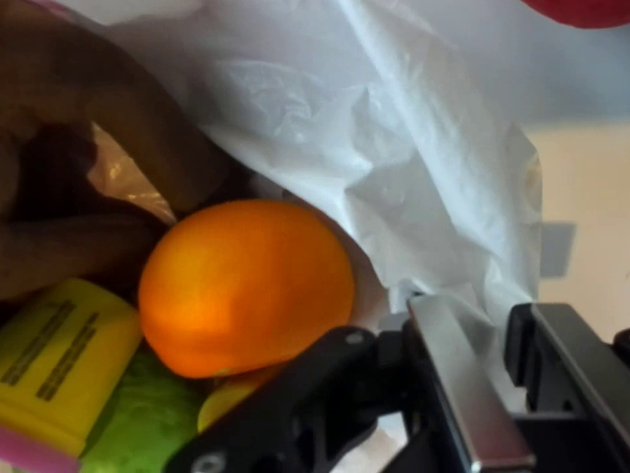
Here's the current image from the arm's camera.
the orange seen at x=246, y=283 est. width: 72 mm
